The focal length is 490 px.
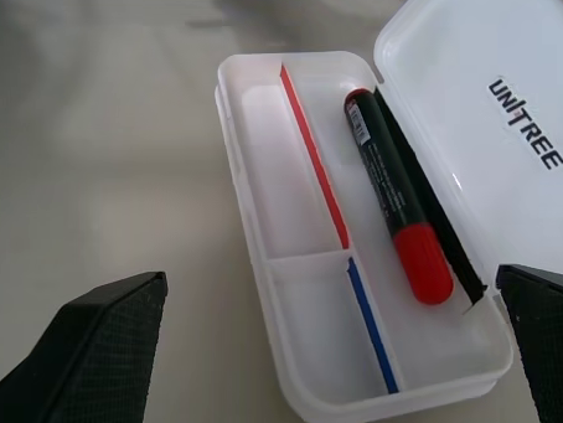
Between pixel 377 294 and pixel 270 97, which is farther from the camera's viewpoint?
pixel 270 97

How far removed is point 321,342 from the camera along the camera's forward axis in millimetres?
187

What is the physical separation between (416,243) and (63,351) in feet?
0.553

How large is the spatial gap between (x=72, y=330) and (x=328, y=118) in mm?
225

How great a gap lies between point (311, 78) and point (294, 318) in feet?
0.510

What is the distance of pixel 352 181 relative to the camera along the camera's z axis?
9.74 inches

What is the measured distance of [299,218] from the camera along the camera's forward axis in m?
0.230

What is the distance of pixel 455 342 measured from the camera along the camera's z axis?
0.190 m

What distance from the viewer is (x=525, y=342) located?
9.0cm

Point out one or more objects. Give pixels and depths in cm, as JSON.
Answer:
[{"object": "red-and-blue divider", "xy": [336, 218], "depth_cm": 22.6}, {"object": "open pencil case", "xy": [332, 350], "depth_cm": 18.5}]

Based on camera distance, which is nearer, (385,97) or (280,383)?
(280,383)

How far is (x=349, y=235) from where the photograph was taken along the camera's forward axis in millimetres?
217

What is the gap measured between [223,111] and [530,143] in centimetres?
15.2

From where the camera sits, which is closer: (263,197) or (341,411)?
(341,411)

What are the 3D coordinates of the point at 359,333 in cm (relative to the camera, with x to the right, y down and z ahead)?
(3.1, 4.8, 19.2)

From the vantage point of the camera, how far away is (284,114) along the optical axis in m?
0.277

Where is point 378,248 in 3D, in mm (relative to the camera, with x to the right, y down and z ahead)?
(44, 17, 221)

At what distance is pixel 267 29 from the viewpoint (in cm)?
32.8
